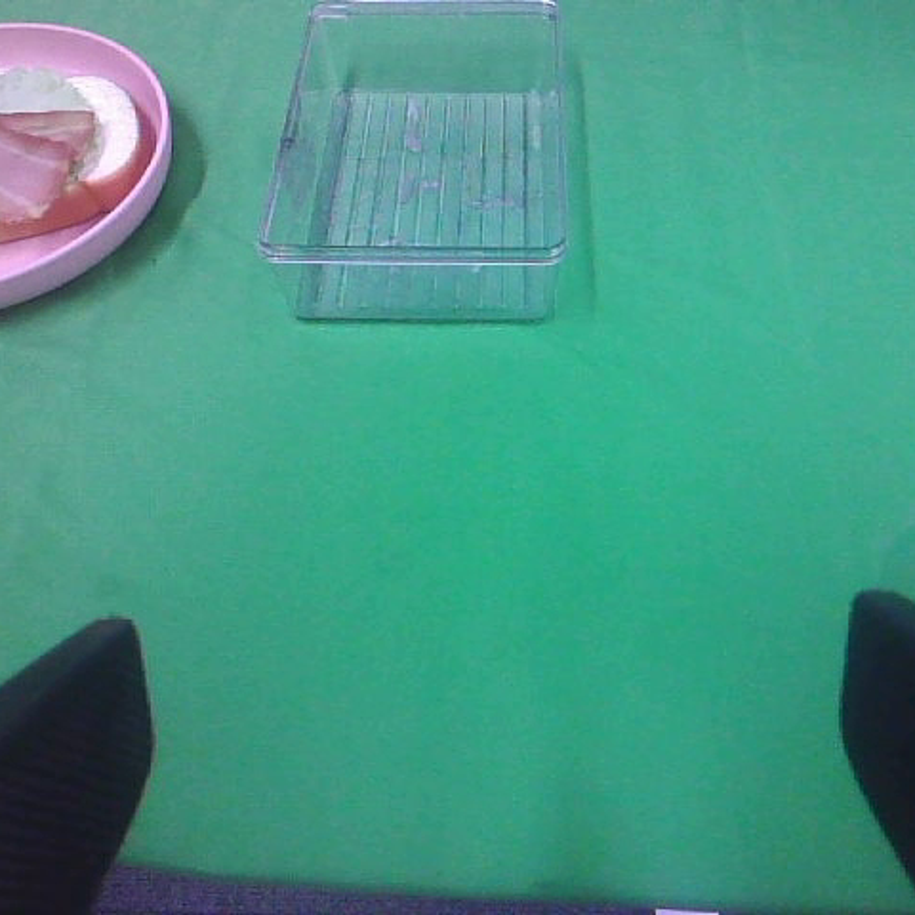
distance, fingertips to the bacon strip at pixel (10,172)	43.8 centimetres
